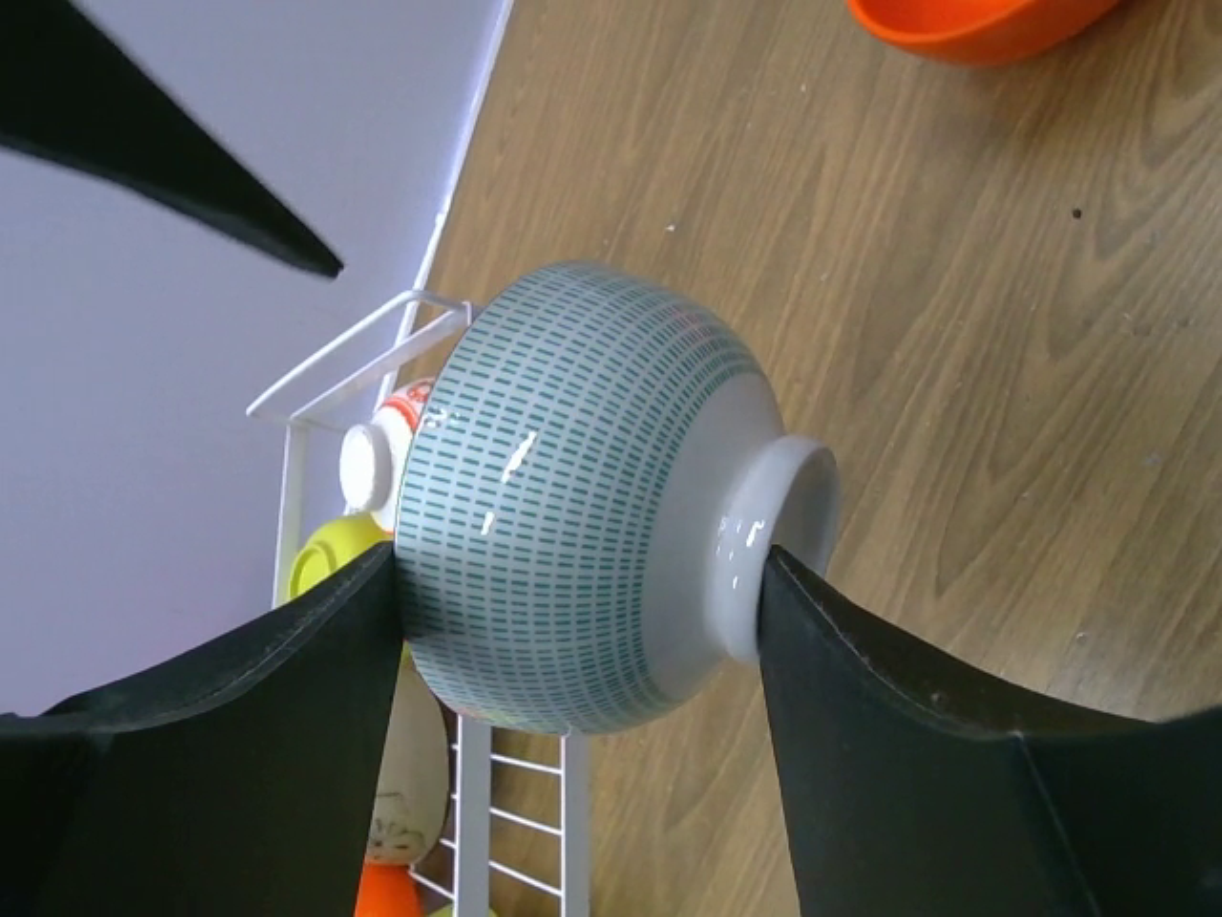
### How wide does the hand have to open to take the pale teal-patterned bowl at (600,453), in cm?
7.5 cm.

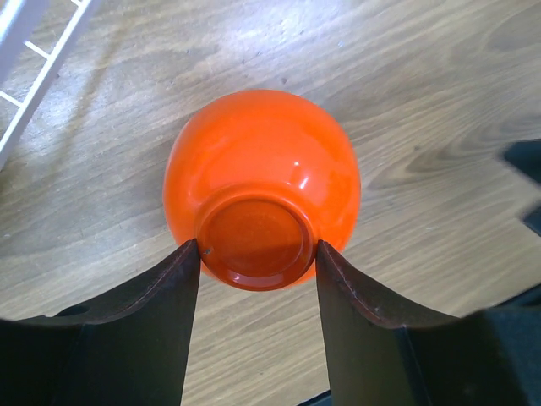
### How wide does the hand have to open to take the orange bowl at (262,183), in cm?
8.6 cm.

